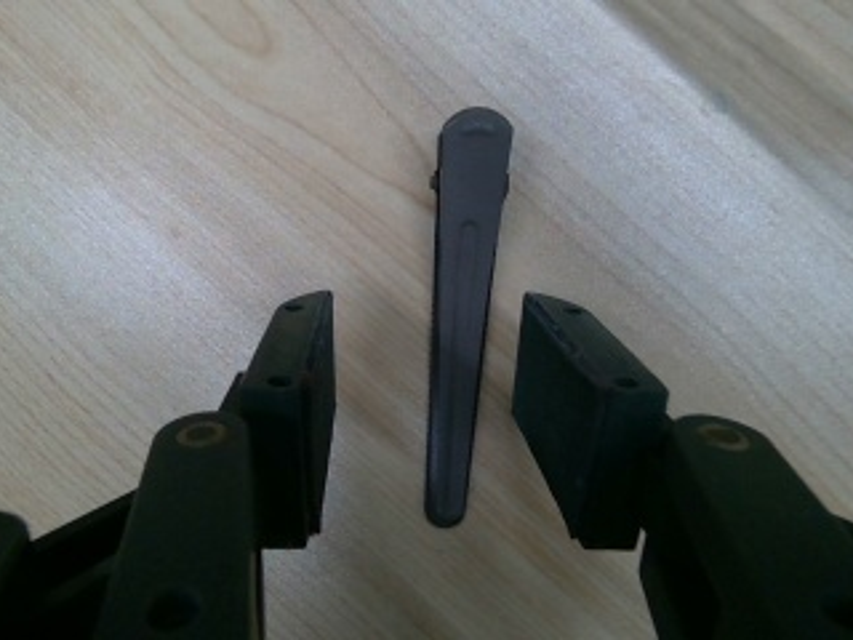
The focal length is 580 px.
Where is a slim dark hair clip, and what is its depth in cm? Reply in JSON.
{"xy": [465, 254], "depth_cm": 10.6}
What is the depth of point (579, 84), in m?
0.110
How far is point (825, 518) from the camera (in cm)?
5.5
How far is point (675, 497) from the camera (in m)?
0.064
